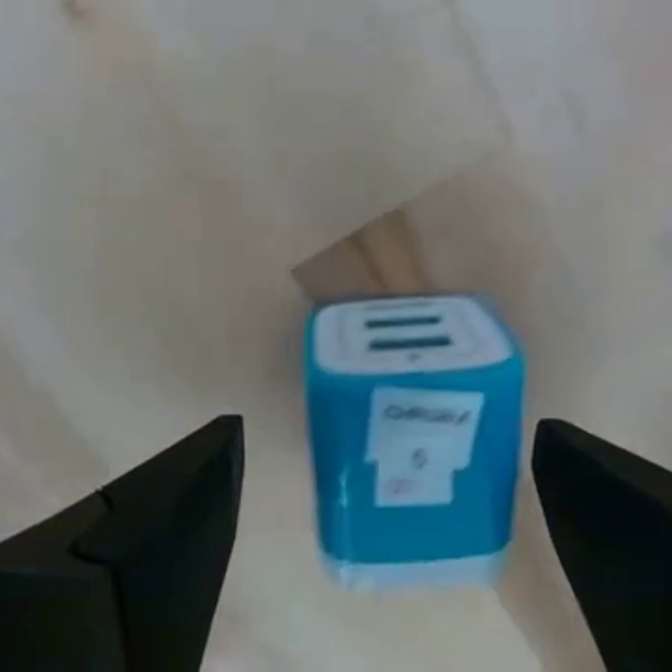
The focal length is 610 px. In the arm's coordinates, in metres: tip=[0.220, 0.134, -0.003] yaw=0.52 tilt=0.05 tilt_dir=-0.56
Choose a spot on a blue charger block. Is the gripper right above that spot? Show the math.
Blue charger block: at (415, 363)
Spot straight below the gripper: (394, 441)
Gap right in the image ≈ 0.000 m
Gap up in the image ≈ 0.023 m
Image right, in the arm's axes = (cos(yaw), sin(yaw)) = (cos(0.52), sin(0.52)) = (0.868, 0.497)
Image up, in the arm's axes = (-sin(yaw), cos(yaw)) = (-0.497, 0.868)
Move = gap right × image right + gap up × image up = 0.000 × (0.868, 0.497) + 0.023 × (-0.497, 0.868) = (-0.011, 0.020) m
New position = tip + move = (0.220, 0.134) + (-0.011, 0.020) = (0.209, 0.154) m
Length of the move = √((-0.011)² + 0.020²) = 0.023 m
Lined up (within 0.02 m)? 0.023 ≥ 0.02, so no
